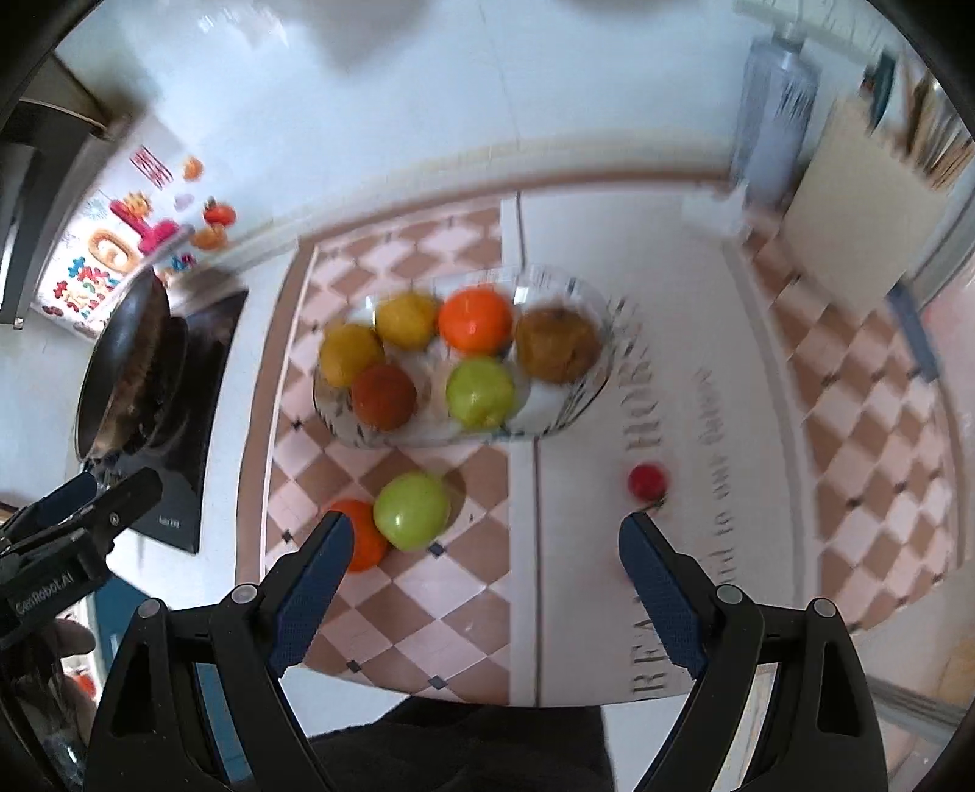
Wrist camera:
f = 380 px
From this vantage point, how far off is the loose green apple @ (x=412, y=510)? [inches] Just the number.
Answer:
10.3
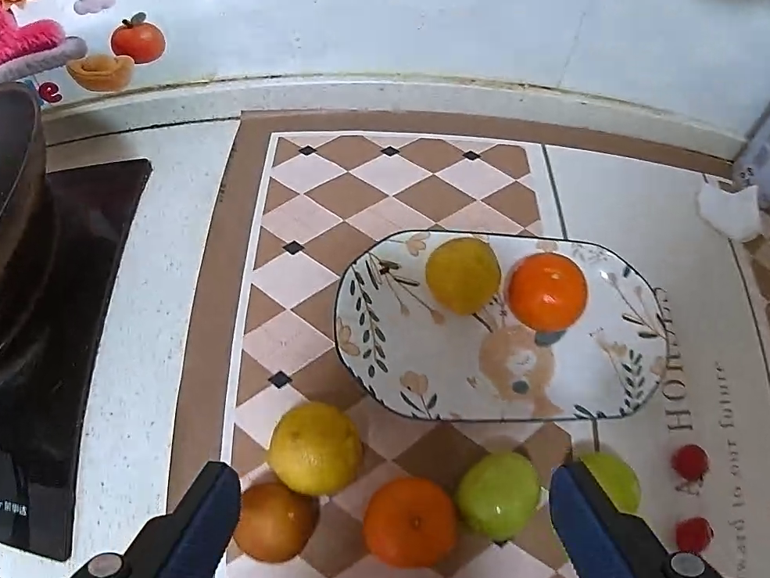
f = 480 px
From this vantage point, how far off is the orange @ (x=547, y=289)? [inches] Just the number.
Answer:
13.6
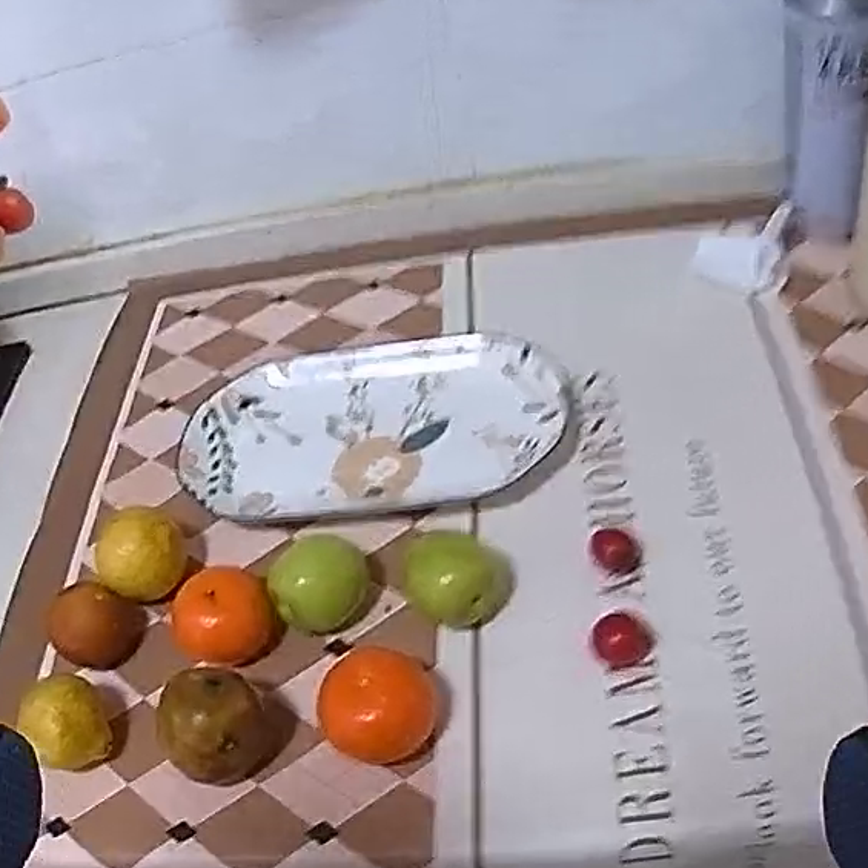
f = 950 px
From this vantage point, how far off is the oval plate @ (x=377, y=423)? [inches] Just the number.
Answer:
27.0
